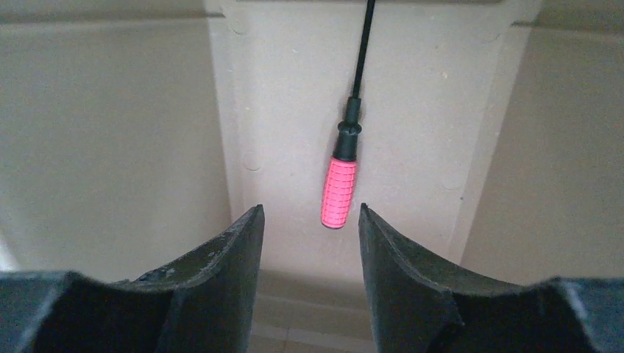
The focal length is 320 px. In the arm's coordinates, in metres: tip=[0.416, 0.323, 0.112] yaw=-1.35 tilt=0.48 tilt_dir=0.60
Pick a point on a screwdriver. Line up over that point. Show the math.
Screwdriver: pixel (338, 189)
Where the gripper would land: (333, 152)
Error right in the picture ≈ 0.004 m
Error up in the picture ≈ -0.027 m
Picture right, in the arm's axes = (cos(yaw), sin(yaw)) = (cos(-1.35), sin(-1.35)) = (0.219, -0.976)
Picture up, in the arm's axes = (-sin(yaw), cos(yaw)) = (0.976, 0.219)
Move = error right × picture right + error up × picture up = 0.004 × (0.219, -0.976) + (-0.027) × (0.976, 0.219) = (-0.025, -0.010) m
New position = tip + move = (0.416, 0.323) + (-0.025, -0.010) = (0.391, 0.313) m
Distance to move = √((-0.025)² + (-0.010)²) = 0.027 m
Lined up to begin with (within 0.02 m)? 0.027 ≥ 0.02, so no
